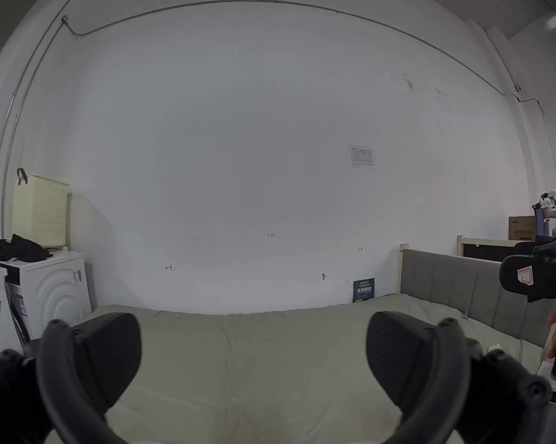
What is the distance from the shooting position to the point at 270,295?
1.27m

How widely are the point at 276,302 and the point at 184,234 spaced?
0.71 meters

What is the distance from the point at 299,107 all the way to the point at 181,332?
5.049ft

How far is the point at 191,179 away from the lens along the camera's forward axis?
3.973 ft

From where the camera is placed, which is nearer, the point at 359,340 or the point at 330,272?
the point at 359,340

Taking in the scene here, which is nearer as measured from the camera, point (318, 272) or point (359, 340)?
point (359, 340)

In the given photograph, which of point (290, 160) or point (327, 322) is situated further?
point (290, 160)

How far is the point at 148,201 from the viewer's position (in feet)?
3.82

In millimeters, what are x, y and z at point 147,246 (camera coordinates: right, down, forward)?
(-817, 163, 1161)

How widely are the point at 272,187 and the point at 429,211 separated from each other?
1321mm

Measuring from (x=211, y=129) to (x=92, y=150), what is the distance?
946 millimetres

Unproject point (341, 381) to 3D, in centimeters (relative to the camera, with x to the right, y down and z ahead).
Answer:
(22.3, 52.8, 55.7)

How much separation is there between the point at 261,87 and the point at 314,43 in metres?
0.72

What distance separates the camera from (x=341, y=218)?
1355 mm

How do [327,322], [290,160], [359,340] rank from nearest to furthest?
[359,340] → [327,322] → [290,160]

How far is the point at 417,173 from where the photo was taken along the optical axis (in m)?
1.47

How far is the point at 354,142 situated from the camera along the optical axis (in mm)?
1384

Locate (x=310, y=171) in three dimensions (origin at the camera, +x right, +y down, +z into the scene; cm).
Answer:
(21.1, -31.9, 132.7)

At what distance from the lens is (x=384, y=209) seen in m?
1.41

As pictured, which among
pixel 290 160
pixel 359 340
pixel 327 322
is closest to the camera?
pixel 359 340

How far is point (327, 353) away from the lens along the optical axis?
0.74 m

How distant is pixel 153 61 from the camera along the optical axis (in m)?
1.16

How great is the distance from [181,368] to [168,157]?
3.863 ft
